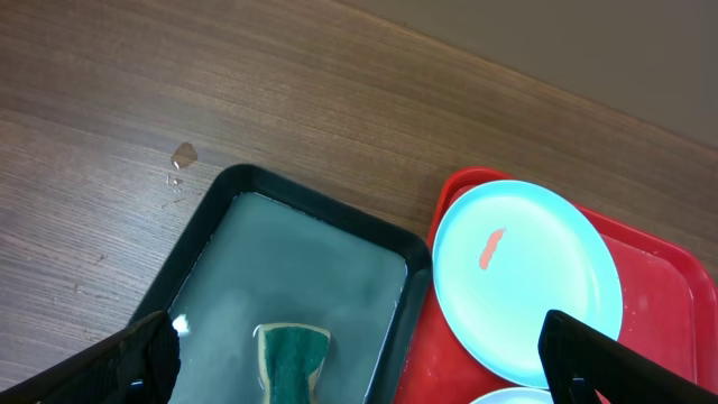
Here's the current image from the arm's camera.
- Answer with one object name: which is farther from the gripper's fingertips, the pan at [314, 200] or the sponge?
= pan
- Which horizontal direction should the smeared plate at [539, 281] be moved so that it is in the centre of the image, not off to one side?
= left
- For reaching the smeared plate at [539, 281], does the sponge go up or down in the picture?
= up
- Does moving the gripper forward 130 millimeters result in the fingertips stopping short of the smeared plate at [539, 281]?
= Yes.
